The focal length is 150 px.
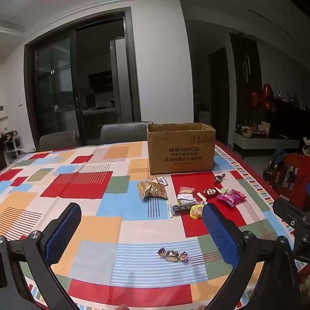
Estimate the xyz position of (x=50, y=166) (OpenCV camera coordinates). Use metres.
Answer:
(-0.545, 0.053, 0.630)

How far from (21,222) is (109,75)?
3817 mm

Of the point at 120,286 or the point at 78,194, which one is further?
the point at 78,194

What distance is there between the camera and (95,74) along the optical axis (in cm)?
319.1

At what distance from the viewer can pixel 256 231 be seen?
0.248 m

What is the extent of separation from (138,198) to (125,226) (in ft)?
0.343

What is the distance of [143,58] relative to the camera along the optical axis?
1.331 m

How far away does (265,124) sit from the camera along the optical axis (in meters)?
2.134

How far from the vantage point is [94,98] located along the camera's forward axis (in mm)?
3563

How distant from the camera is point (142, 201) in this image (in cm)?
38.9

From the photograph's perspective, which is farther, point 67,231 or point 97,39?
point 97,39

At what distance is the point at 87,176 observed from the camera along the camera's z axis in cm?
52.7

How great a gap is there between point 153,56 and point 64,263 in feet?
5.657

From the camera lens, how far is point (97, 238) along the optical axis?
267 mm

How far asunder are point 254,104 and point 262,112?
0.978 ft

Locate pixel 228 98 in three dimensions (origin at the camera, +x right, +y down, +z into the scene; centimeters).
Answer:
(151.4, -114.9, 254.4)
